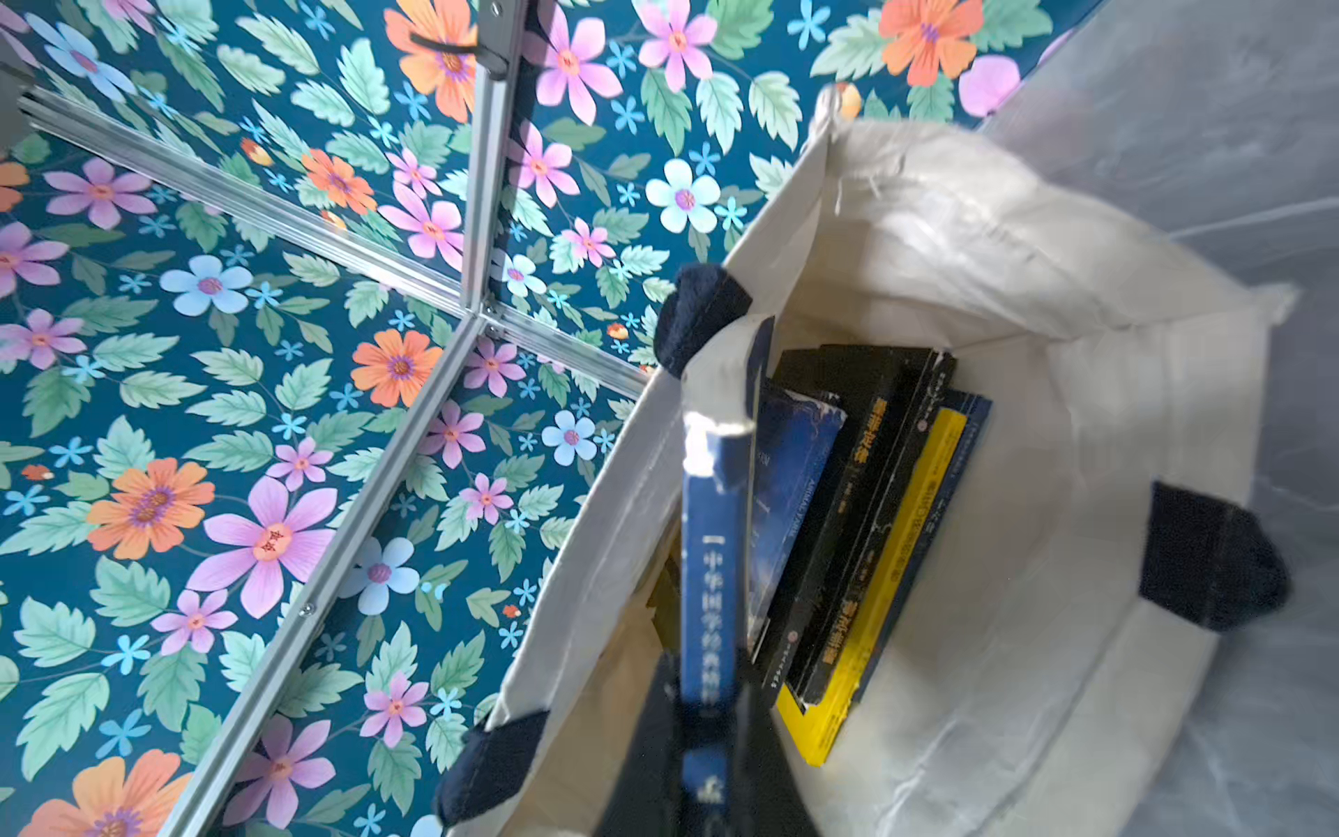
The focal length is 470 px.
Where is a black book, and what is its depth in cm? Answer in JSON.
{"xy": [923, 364], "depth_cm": 27.2}
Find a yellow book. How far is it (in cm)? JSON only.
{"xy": [816, 722], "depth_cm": 27.0}
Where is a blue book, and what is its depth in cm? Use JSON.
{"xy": [797, 420], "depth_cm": 29.8}
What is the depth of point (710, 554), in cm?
7.0
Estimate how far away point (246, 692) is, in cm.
48.1
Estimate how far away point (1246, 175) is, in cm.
20.8
